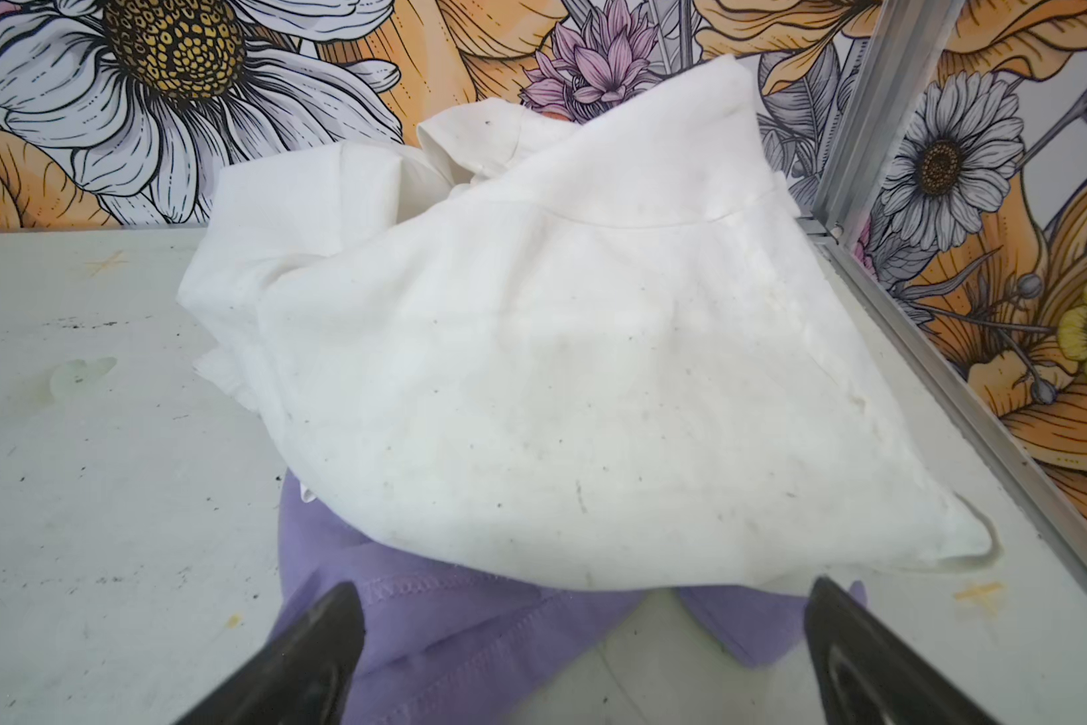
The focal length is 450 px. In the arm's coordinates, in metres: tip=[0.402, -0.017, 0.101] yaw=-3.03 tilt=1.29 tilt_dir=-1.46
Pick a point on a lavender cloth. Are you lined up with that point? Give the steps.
Lavender cloth: at (469, 635)
Where the gripper would land, going straight down: (580, 711)
Offset right in the picture ~ -0.035 m
Offset up in the picture ~ 0.013 m
Picture right, in the arm's axes = (cos(yaw), sin(yaw)) = (cos(-3.03), sin(-3.03)) = (-0.994, -0.111)
Picture up, in the arm's axes = (-sin(yaw), cos(yaw)) = (0.111, -0.994)
Move = offset right * picture right + offset up * picture up = -0.035 * (-0.994, -0.111) + 0.013 * (0.111, -0.994) = (0.036, -0.009) m
Goal = tip + move = (0.402, -0.017) + (0.036, -0.009) = (0.438, -0.026) m
Distance to move = sqrt(0.036**2 + (-0.009)**2) = 0.037 m
Lined up (within 0.02 m)? 0.037 >= 0.02, so no
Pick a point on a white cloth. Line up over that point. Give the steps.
White cloth: at (544, 355)
Where the gripper would land, going straight down: (580, 711)
Offset right in the picture ~ -0.010 m
Offset up in the picture ~ 0.072 m
Picture right, in the arm's axes = (cos(yaw), sin(yaw)) = (cos(-3.03), sin(-3.03)) = (-0.994, -0.111)
Picture up, in the arm's axes = (-sin(yaw), cos(yaw)) = (0.111, -0.994)
Move = offset right * picture right + offset up * picture up = -0.010 * (-0.994, -0.111) + 0.072 * (0.111, -0.994) = (0.018, -0.070) m
Goal = tip + move = (0.402, -0.017) + (0.018, -0.070) = (0.420, -0.087) m
Distance to move = sqrt(0.018**2 + (-0.070)**2) = 0.072 m
Lined up to begin with (within 0.02 m)? 0.072 >= 0.02, so no
